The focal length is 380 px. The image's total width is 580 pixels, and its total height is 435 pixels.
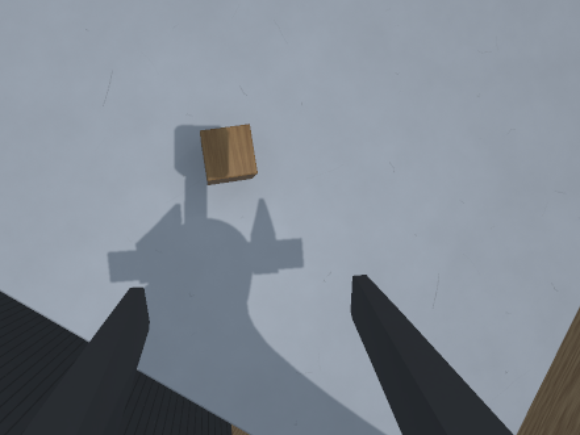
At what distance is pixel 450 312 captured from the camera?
0.372 meters

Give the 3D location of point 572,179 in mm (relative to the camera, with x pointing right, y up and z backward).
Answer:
(269, 39, -400)

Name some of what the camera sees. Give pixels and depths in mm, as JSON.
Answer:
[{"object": "cube", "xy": [228, 154], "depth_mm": 288}]

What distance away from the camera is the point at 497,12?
15.19 inches

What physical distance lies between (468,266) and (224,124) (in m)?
0.261

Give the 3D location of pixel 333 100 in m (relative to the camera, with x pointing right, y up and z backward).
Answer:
(0.038, 0.108, -0.349)

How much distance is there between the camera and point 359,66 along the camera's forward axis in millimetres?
355

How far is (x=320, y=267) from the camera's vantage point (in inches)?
13.59

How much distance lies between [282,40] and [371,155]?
134mm

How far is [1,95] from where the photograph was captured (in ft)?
0.939

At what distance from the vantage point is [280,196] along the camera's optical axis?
0.338 metres

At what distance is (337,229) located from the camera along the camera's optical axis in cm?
34.9

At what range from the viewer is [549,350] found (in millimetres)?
392
